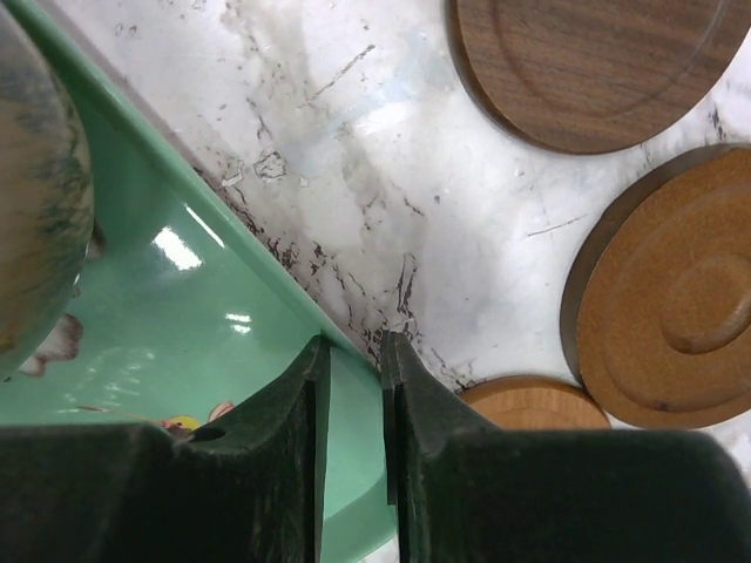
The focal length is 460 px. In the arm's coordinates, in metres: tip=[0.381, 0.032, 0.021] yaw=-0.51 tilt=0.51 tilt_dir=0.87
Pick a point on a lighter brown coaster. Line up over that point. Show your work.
Lighter brown coaster: at (522, 401)
Going straight down, the gripper lands at: (354, 326)
Error right in the picture ≈ 0.061 m
Error up in the picture ≈ -0.032 m
Picture right, in the arm's axes = (cos(yaw), sin(yaw)) = (cos(-0.51), sin(-0.51)) = (0.873, -0.488)
Picture up, in the arm's axes = (-sin(yaw), cos(yaw)) = (0.488, 0.873)
Move = error right × picture right + error up × picture up = 0.061 × (0.873, -0.488) + (-0.032) × (0.488, 0.873) = (0.038, -0.058) m
New position = tip + move = (0.381, 0.032) + (0.038, -0.058) = (0.419, -0.026) m
Distance to move = √(0.038² + (-0.058)²) = 0.069 m
Already lined up (within 0.02 m)? 0.069 ≥ 0.02, so no
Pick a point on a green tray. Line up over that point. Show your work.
Green tray: at (189, 311)
Going straight down, the gripper lands at: (354, 326)
Error right in the picture ≈ -0.052 m
Error up in the picture ≈ 0.010 m
Picture right, in the arm's axes = (cos(yaw), sin(yaw)) = (cos(-0.51), sin(-0.51)) = (0.873, -0.488)
Picture up, in the arm's axes = (-sin(yaw), cos(yaw)) = (0.488, 0.873)
Move = error right × picture right + error up × picture up = -0.052 × (0.873, -0.488) + 0.010 × (0.488, 0.873) = (-0.041, 0.034) m
New position = tip + move = (0.381, 0.032) + (-0.041, 0.034) = (0.340, 0.066) m
Distance to move = √((-0.041)² + 0.034²) = 0.053 m
Already lined up (within 0.02 m)? 0.053 ≥ 0.02, so no
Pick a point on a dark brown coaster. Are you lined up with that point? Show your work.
Dark brown coaster: at (582, 76)
Going straight down, the gripper lands at: (354, 326)
Error right in the picture ≈ 0.066 m
Error up in the picture ≈ 0.078 m
Picture right, in the arm's axes = (cos(yaw), sin(yaw)) = (cos(-0.51), sin(-0.51)) = (0.873, -0.488)
Picture up, in the arm's axes = (-sin(yaw), cos(yaw)) = (0.488, 0.873)
Move = error right × picture right + error up × picture up = 0.066 × (0.873, -0.488) + 0.078 × (0.488, 0.873) = (0.096, 0.036) m
New position = tip + move = (0.381, 0.032) + (0.096, 0.036) = (0.477, 0.068) m
Distance to move = √(0.096² + 0.036²) = 0.103 m
Lined up (within 0.02 m)? 0.103 ≥ 0.02, so no
